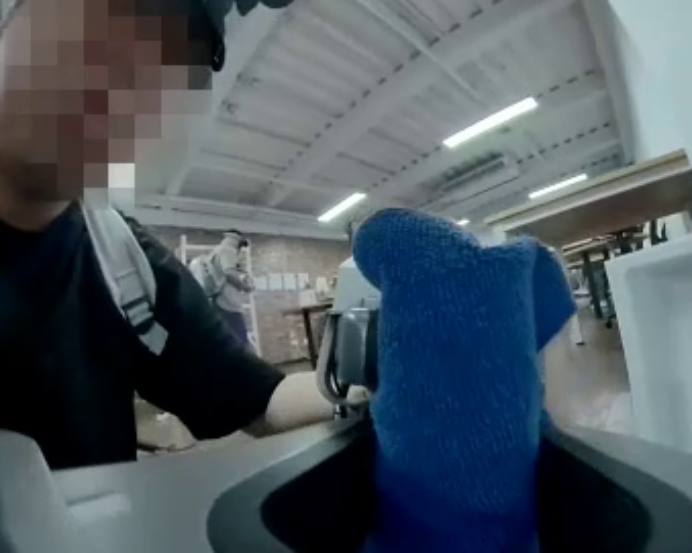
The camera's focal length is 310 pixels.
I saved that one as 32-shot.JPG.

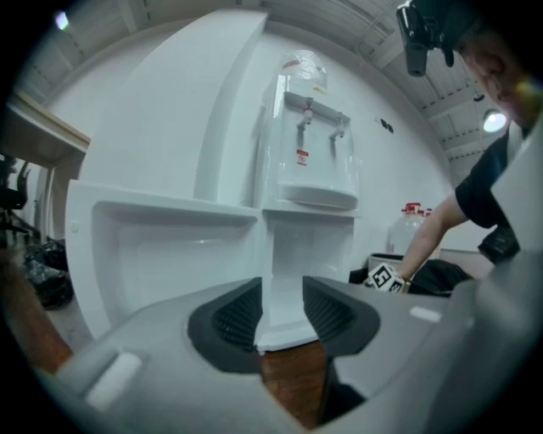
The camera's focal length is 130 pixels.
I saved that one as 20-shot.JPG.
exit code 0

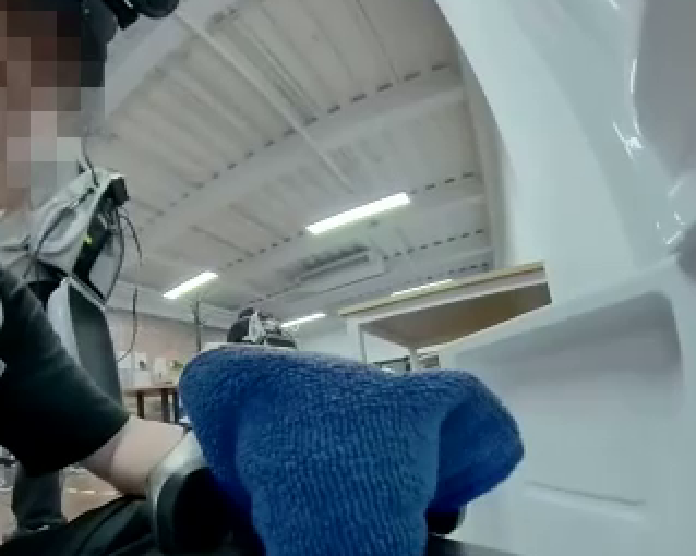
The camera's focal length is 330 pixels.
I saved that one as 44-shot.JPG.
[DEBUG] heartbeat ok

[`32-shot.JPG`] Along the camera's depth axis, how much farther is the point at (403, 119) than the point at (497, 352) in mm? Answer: 3533 millimeters
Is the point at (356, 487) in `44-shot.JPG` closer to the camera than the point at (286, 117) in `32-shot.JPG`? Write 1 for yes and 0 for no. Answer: 1
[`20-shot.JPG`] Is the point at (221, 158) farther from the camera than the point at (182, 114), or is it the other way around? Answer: the point at (221, 158)
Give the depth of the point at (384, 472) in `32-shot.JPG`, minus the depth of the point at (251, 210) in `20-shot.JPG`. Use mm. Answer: -164 millimeters
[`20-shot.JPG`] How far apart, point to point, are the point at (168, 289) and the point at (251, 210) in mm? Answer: 194 millimeters
